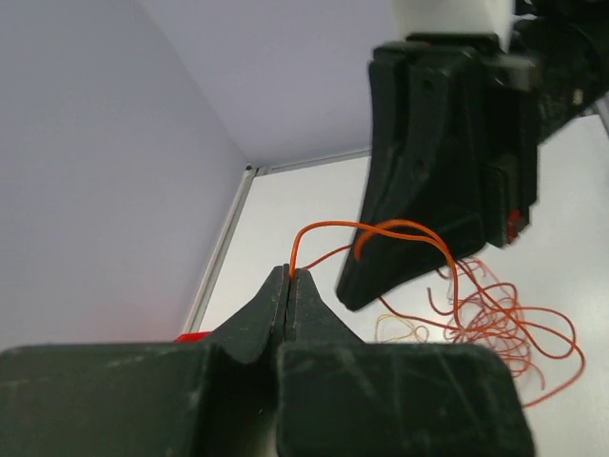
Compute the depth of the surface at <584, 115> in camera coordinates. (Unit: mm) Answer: 647
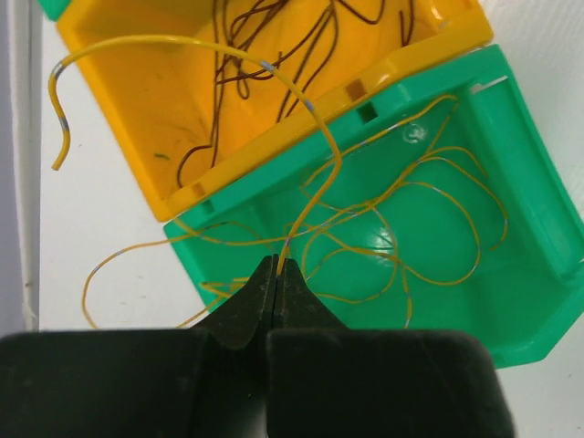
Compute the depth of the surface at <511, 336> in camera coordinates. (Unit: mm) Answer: 144
